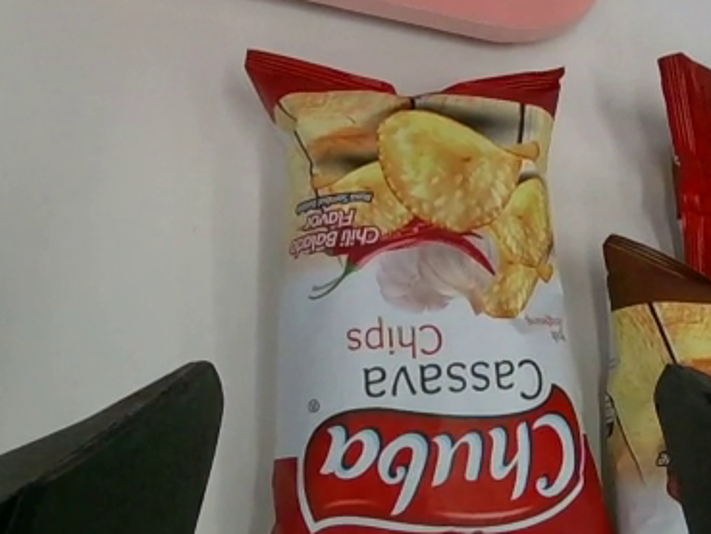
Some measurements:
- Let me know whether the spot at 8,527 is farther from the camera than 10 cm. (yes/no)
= No
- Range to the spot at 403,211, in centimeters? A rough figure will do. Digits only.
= 34
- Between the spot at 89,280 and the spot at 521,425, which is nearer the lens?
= spot at 521,425
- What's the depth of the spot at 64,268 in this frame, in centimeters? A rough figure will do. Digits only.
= 39
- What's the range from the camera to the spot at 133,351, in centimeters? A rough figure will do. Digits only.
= 38
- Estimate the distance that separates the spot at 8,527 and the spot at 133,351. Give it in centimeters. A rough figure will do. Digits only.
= 31
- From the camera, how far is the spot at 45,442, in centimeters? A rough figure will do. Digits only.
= 11
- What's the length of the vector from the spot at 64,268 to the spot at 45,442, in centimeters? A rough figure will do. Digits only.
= 30
